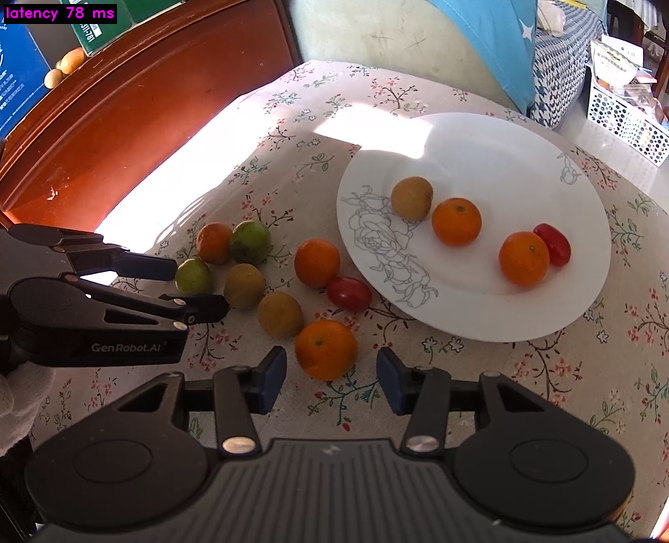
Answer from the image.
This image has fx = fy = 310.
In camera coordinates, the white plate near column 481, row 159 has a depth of 216 mm.
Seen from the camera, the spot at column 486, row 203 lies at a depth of 198 mm.
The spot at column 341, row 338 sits 156 mm from the camera.
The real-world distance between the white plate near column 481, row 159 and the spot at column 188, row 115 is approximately 335 mm.
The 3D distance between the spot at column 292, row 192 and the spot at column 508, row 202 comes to 169 mm.
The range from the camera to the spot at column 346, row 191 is 215 mm.
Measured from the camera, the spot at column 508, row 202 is 194 mm away.
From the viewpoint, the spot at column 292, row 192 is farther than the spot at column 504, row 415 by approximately 184 mm.
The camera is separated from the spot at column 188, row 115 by 320 mm.
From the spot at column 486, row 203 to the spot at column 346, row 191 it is 102 mm.
